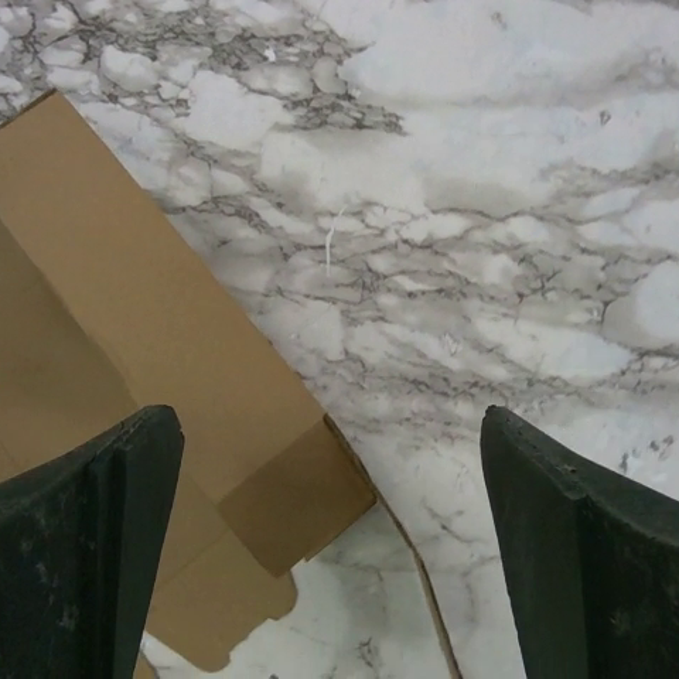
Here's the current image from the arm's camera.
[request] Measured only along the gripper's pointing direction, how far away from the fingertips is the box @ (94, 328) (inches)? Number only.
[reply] 2.5
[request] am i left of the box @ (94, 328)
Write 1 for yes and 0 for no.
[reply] 0
